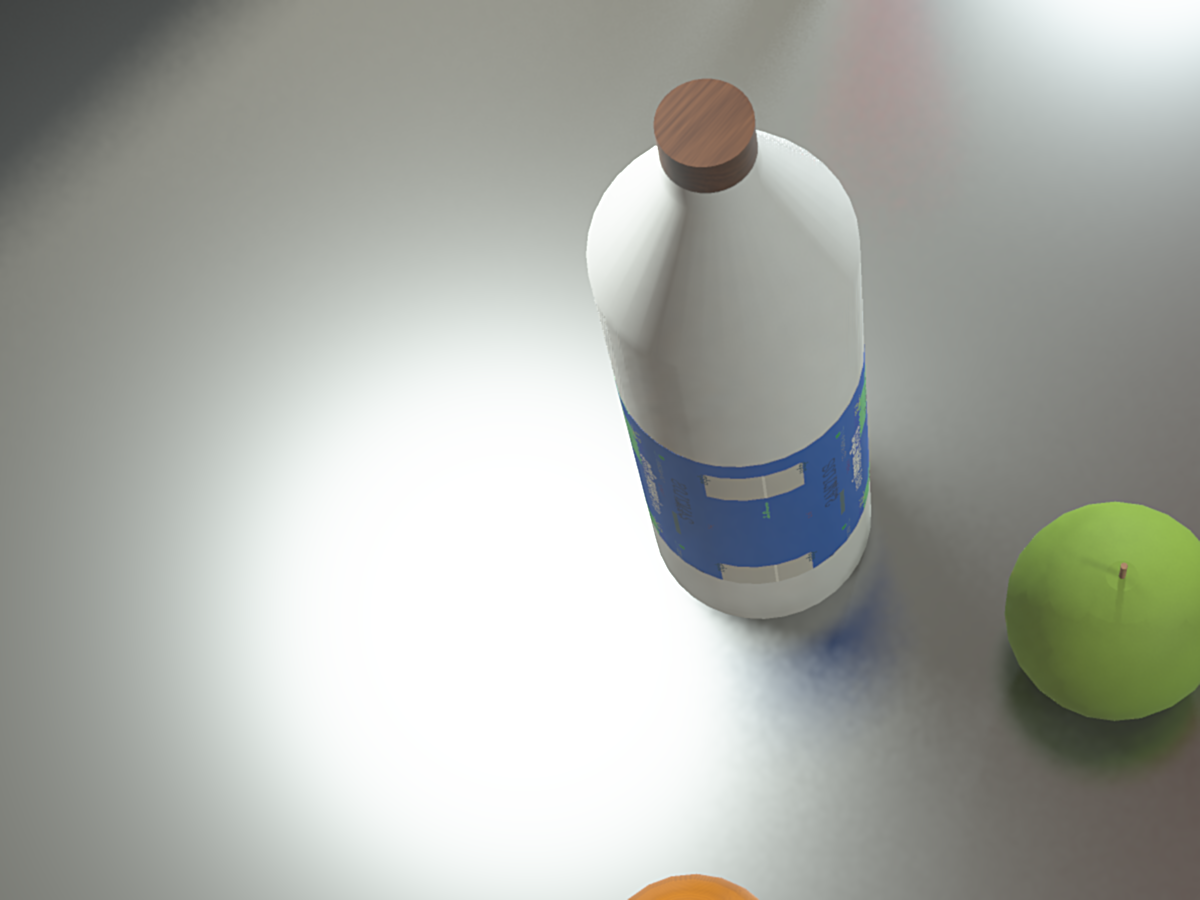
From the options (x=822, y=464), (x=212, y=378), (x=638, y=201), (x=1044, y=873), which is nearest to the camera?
(x=638, y=201)

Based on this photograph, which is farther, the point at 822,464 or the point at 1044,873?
the point at 1044,873

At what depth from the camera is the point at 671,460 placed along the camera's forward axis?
0.896 meters

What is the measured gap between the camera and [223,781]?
3.355 feet

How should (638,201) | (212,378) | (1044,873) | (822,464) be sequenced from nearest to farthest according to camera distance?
1. (638,201)
2. (822,464)
3. (1044,873)
4. (212,378)

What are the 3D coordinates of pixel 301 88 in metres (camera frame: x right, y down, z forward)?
(-0.133, -0.161, 1.147)

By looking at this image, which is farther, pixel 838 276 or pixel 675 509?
pixel 675 509

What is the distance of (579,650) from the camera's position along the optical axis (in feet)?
3.371

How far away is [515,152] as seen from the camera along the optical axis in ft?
3.680

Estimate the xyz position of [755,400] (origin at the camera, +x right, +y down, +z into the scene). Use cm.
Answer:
(5.0, -1.6, 83.5)

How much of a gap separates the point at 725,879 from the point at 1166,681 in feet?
0.578

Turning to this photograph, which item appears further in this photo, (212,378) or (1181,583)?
(212,378)

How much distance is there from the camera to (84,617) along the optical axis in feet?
3.469

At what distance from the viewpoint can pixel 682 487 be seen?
915mm

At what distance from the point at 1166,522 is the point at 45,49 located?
550 millimetres

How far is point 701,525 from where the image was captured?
0.943 meters

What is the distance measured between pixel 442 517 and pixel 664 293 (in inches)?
11.07

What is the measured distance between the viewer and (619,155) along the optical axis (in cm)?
111.5

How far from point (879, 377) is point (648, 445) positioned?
0.618ft

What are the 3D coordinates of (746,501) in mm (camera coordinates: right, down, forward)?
(52, 18, 911)

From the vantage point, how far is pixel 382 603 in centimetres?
104.5

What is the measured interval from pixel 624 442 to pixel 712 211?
11.64 inches

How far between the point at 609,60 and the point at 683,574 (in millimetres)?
253
